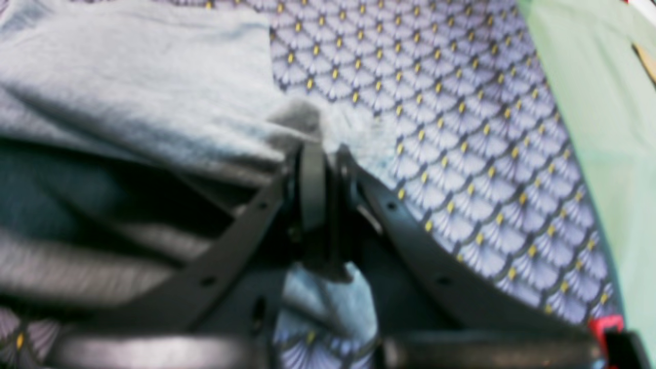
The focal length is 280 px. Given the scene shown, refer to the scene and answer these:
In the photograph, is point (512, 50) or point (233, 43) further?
point (512, 50)

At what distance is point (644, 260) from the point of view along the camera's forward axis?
229mm

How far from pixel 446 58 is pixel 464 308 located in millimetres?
285

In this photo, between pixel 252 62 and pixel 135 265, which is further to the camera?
pixel 252 62

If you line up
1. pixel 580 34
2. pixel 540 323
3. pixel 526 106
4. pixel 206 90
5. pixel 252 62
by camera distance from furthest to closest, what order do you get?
pixel 580 34
pixel 526 106
pixel 252 62
pixel 206 90
pixel 540 323

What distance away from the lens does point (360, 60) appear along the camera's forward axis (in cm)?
25.2

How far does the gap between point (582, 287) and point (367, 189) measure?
0.22 m

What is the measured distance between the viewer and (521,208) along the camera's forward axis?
217 millimetres

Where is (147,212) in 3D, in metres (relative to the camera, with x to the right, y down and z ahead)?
(-0.095, 0.015, 0.146)

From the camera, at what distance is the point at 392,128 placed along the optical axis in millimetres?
228

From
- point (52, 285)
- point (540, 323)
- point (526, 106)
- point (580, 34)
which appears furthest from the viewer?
point (580, 34)

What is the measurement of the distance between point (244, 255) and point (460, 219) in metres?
0.18

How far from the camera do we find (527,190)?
225 millimetres

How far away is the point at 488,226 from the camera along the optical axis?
205mm

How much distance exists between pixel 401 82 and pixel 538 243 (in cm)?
16.9

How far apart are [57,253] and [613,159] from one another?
1.446ft

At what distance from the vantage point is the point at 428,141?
0.23 m

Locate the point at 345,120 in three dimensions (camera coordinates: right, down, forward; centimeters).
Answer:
(1.2, -5.0, 21.8)

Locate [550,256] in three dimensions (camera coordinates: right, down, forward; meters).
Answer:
(0.162, 0.052, 0.204)

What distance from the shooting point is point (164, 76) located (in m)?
0.17

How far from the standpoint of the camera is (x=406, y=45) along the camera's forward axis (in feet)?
0.90

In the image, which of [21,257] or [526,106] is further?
[526,106]
